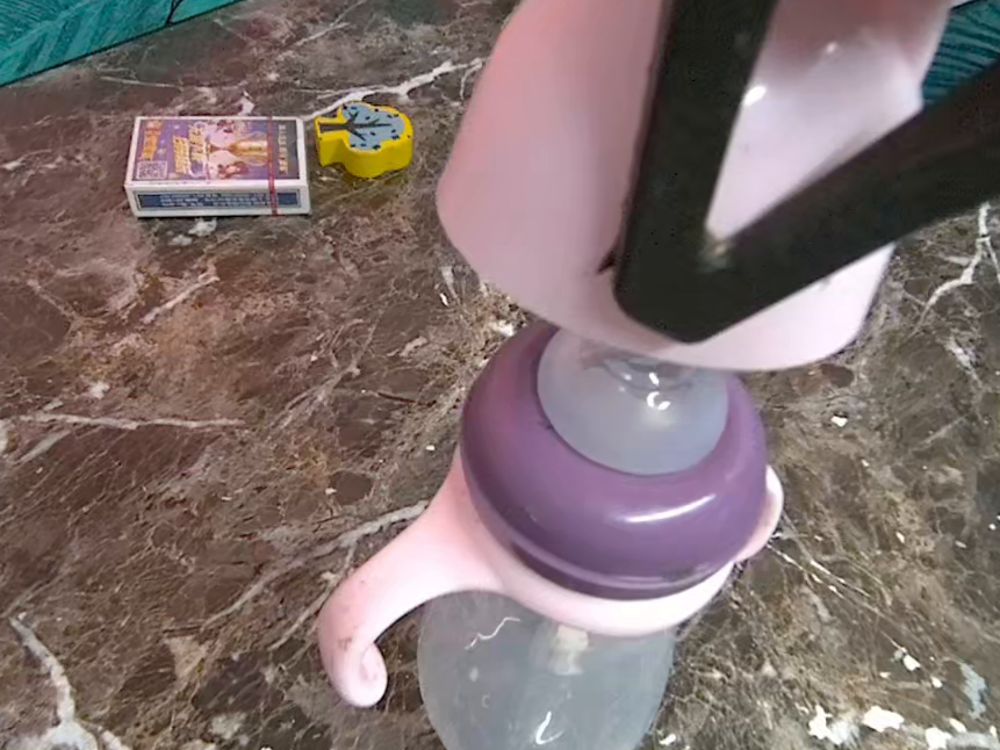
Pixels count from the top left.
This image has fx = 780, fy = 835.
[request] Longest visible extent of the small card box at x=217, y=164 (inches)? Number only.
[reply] 3.5
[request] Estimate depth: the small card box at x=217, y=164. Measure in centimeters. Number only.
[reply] 40.5
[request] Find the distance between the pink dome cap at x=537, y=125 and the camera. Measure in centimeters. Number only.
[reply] 11.2
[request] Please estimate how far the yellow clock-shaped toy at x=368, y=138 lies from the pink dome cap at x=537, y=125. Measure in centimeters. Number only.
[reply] 36.1
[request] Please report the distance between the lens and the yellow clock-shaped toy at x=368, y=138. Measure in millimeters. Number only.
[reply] 443
